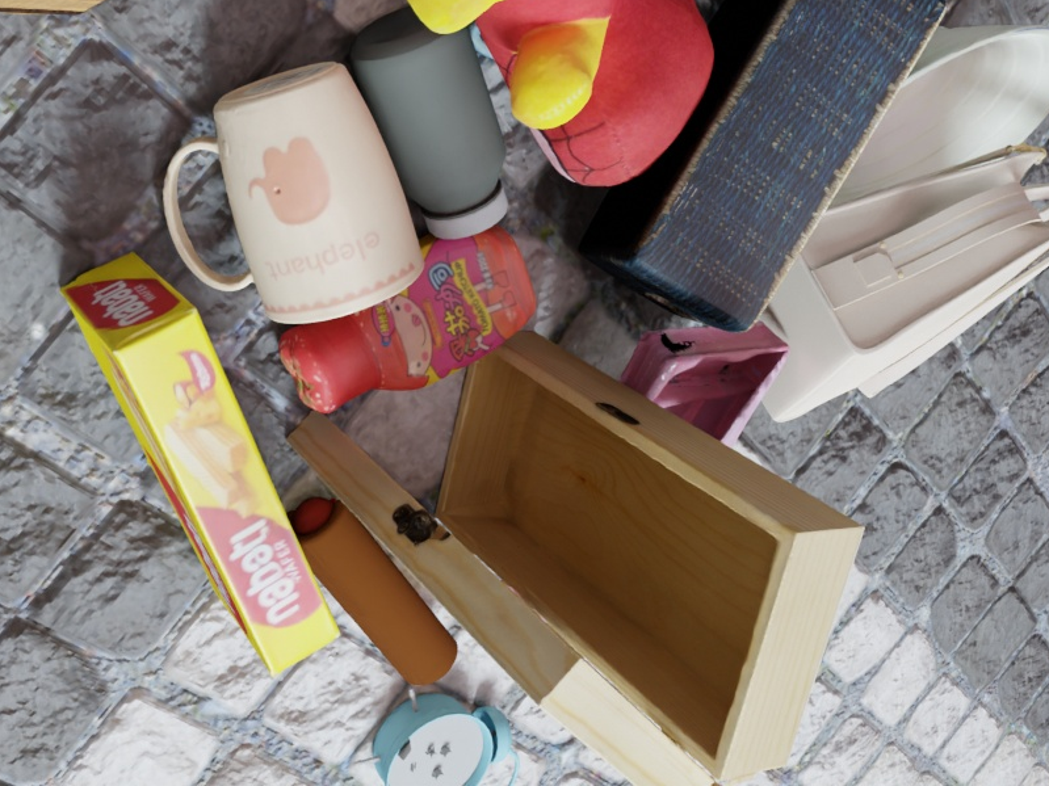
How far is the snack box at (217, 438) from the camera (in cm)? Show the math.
Edge pixels: (109, 263), (308, 657)
True size ~ 21.3 cm
Size in the image = sqrt((308 - 109)**2 + (657 - 263)**2) = 441 px
Focal length ~ 1200 px
Distance from the camera = focal length * true size / size in the image = 1200 * 21.3 / 441 = 58.0 cm
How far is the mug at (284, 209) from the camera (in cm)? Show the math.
Edge pixels: (241, 87), (330, 320)
True size ~ 11.7 cm
Size in the image = sqrt((330 - 241)**2 + (320 - 87)**2) = 249 px
Distance from the camera = focal length * true size / size in the image = 1200 * 11.7 / 249 = 56.4 cm
